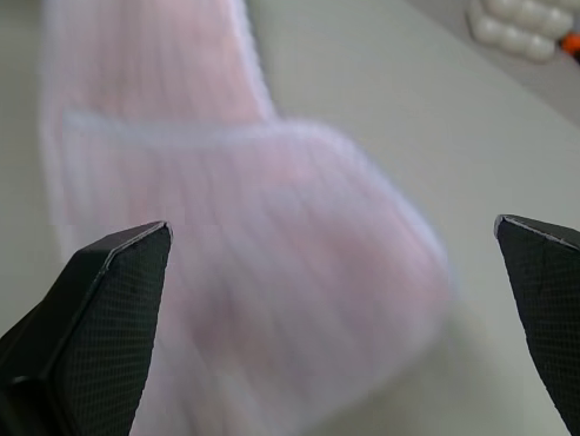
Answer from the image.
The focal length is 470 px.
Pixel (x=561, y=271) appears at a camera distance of 8 centimetres.
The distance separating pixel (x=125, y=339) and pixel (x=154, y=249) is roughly 2 centimetres.
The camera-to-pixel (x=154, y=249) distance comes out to 9 centimetres.
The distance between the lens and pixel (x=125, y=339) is 8 centimetres.
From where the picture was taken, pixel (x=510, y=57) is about 44 centimetres away.
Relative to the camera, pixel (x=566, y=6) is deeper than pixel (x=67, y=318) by 36 centimetres.
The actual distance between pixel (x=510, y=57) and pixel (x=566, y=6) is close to 7 centimetres.
